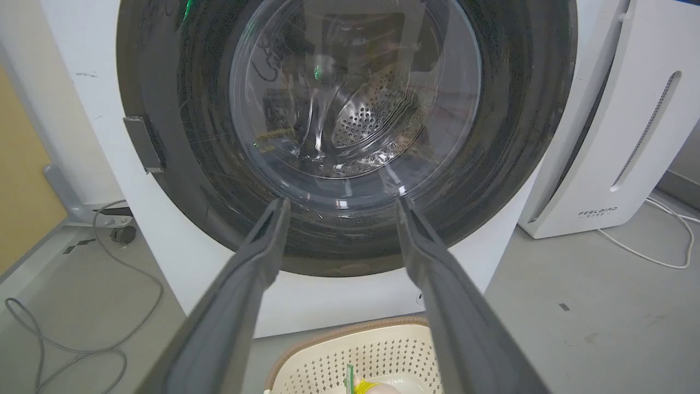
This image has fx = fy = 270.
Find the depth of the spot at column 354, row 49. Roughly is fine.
0.32 metres
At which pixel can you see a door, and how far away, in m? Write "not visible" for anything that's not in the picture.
column 508, row 137, 0.33 metres
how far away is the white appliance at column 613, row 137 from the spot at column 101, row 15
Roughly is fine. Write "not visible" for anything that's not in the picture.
0.94 metres
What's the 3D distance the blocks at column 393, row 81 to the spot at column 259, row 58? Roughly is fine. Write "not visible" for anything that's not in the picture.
not visible
